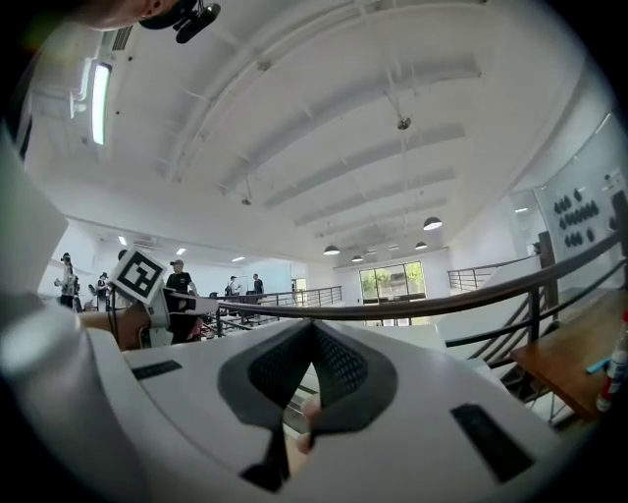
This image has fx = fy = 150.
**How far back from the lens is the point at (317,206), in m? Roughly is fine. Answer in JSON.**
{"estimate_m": 4.77}

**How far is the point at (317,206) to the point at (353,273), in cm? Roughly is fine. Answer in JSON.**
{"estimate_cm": 330}

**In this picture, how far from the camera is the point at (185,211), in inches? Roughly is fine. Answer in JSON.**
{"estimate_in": 107}

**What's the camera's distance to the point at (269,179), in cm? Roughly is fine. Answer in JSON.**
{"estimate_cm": 334}

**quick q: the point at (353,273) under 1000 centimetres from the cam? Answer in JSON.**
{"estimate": true}

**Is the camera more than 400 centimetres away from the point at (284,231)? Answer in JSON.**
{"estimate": true}

